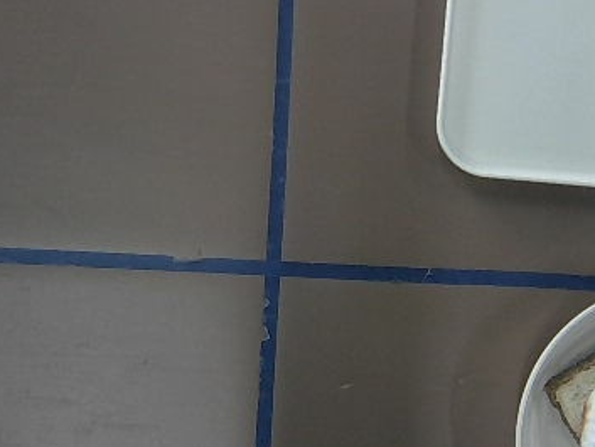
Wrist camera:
Checking: how far is point (x=589, y=162) from my camera right now (cm)?
~51.6 cm.
Please tell me the depth of point (x=270, y=193) as seen from the camera. (in cm)
~50.2 cm.
So how far away from us is point (x=513, y=400) in this picture (cm)?
~51.1 cm.
Estimate the distance that separates point (x=376, y=181) and point (x=513, y=400). (in cm)
~16.7 cm.
how far between point (x=454, y=2) and point (x=198, y=140)
(in cm)
~18.7 cm.
depth from camera for point (x=376, y=181)
(in cm)
~50.7 cm.
From where this photo was taken, how far away is point (x=454, y=2) (cm)?
~50.7 cm.
